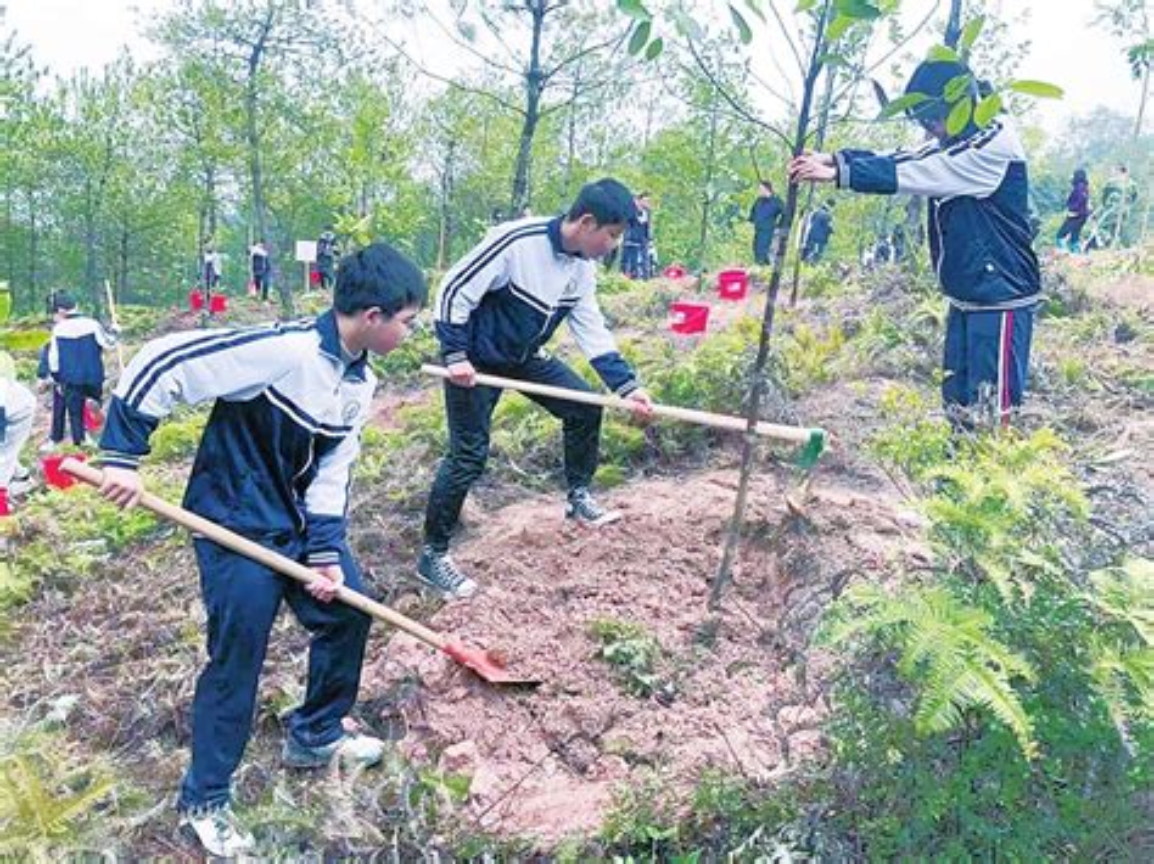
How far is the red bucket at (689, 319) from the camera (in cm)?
780.5
